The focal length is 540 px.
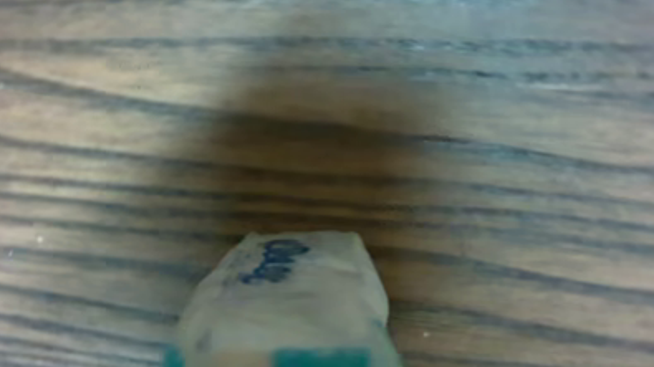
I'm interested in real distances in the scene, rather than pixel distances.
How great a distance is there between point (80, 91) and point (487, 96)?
7.6 centimetres

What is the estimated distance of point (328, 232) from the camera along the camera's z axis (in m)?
0.102

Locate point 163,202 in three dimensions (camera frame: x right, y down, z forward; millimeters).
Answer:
(-32, 4, 103)

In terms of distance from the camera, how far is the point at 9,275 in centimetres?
10.6

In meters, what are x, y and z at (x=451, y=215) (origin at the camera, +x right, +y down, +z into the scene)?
(0.023, 0.006, 0.101)

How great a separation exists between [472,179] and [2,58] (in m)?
0.092

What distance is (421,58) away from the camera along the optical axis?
0.098 metres

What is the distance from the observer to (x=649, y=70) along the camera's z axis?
96mm

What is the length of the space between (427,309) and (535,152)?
0.116 feet

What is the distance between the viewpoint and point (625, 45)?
0.096m

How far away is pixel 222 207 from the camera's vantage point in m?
0.102

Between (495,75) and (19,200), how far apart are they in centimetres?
9.4

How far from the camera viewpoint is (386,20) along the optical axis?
0.097 m

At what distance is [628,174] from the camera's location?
0.099 m

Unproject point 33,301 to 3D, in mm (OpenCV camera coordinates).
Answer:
(-59, 24, 106)

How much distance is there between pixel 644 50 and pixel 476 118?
32 millimetres

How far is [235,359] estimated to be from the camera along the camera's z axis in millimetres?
61

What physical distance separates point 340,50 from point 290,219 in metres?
0.033
